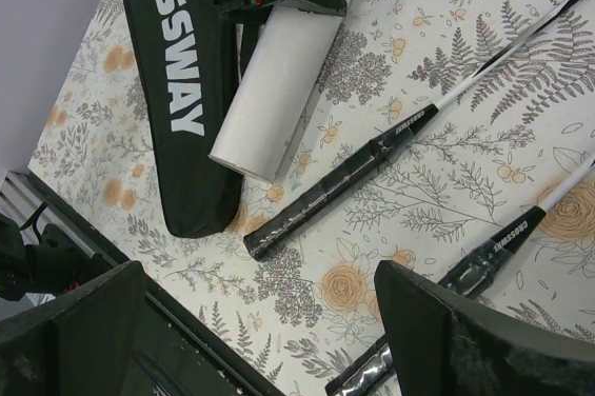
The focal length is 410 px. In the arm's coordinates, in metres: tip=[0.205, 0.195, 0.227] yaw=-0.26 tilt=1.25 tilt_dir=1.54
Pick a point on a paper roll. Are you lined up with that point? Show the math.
Paper roll: pixel (296, 39)
Where the gripper would land, going straight down: (416, 311)
Error right in the picture: about -0.061 m
Error up in the picture: about 0.239 m
Picture right, in the arm's axes = (cos(yaw), sin(yaw)) = (cos(-0.26), sin(-0.26)) = (0.966, -0.257)
Picture up, in the arm's axes = (-sin(yaw), cos(yaw)) = (0.257, 0.966)
Move = error right * picture right + error up * picture up = -0.061 * (0.966, -0.257) + 0.239 * (0.257, 0.966) = (0.002, 0.247) m
New position = tip + move = (0.205, 0.195) + (0.002, 0.247) = (0.207, 0.442) m
Distance to move = sqrt(0.002^2 + 0.247^2) = 0.247 m
Lined up (within 0.02 m)? 0.247 >= 0.02, so no
